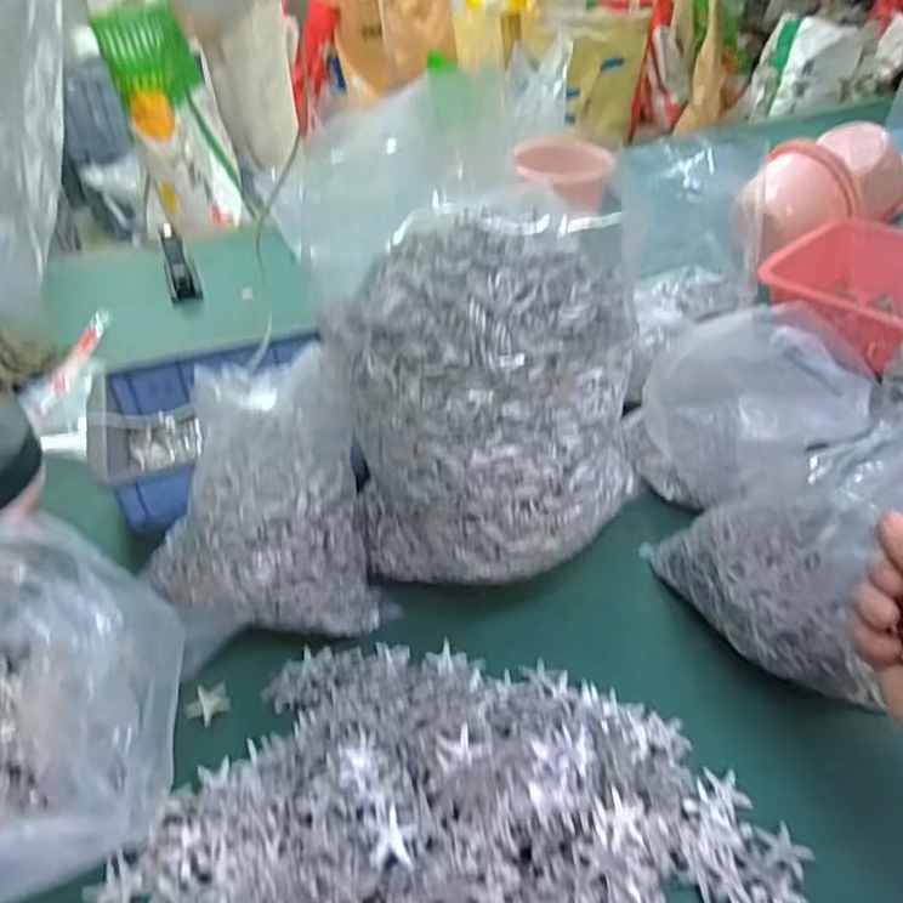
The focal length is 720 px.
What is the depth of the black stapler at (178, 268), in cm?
94.5
